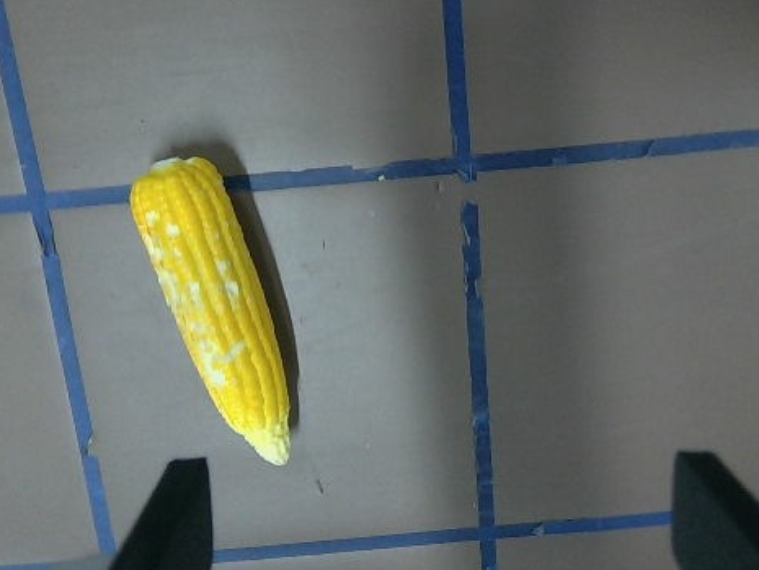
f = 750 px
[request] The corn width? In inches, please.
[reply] 1.7
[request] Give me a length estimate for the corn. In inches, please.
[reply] 6.8
